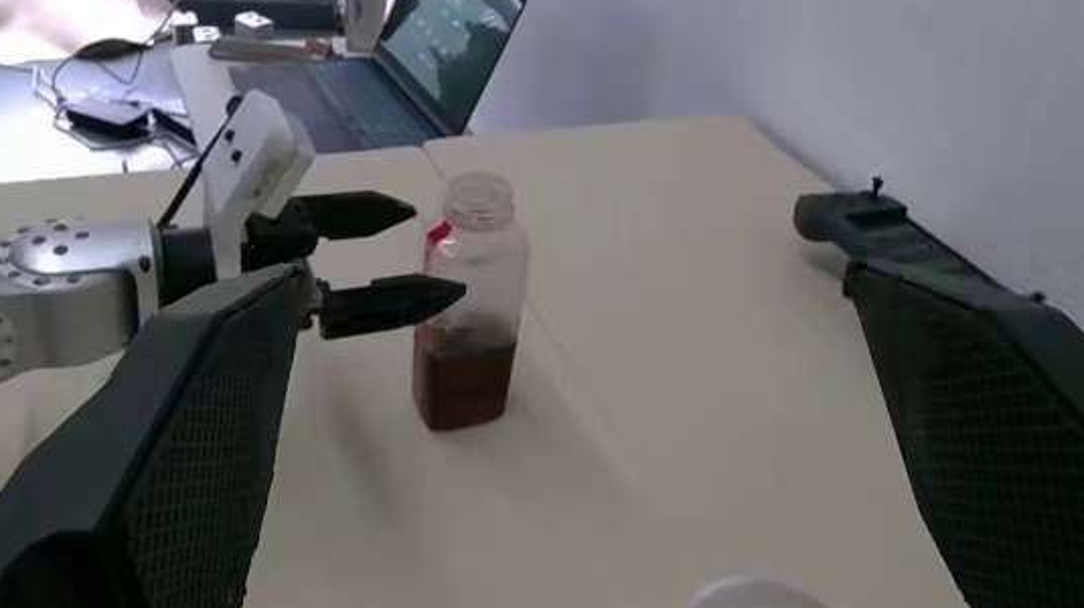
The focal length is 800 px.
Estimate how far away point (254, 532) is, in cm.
8.1
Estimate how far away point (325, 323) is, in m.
0.403
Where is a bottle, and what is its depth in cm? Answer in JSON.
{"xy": [477, 248], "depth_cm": 45.2}
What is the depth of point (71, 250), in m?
0.371
